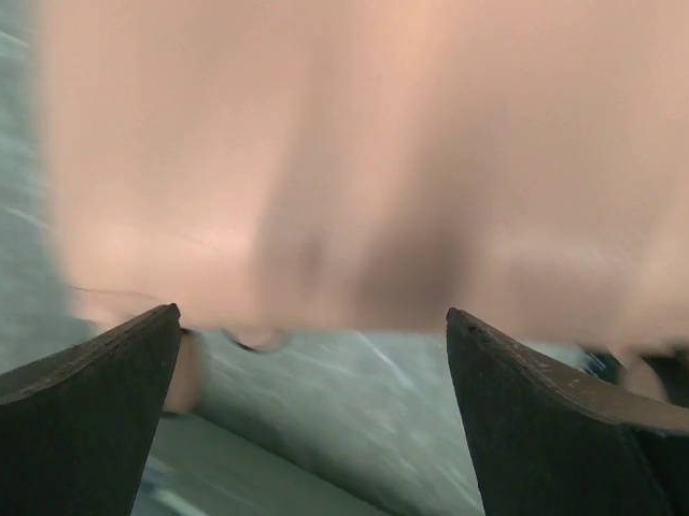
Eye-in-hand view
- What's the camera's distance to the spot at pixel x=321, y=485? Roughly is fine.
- around 43 cm
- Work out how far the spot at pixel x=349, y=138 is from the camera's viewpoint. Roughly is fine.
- around 19 cm
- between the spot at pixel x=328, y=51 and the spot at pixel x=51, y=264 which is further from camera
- the spot at pixel x=51, y=264
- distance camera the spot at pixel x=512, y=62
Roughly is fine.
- around 18 cm
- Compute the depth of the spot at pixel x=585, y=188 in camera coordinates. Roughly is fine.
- around 18 cm
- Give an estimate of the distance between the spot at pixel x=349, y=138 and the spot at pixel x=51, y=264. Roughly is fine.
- around 43 cm
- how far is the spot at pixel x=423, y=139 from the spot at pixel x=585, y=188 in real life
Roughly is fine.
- around 6 cm
